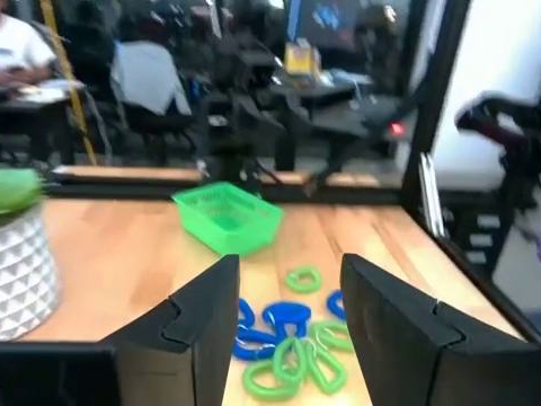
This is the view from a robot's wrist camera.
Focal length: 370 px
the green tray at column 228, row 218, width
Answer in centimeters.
17.2
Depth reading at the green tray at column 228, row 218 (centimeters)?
64.9
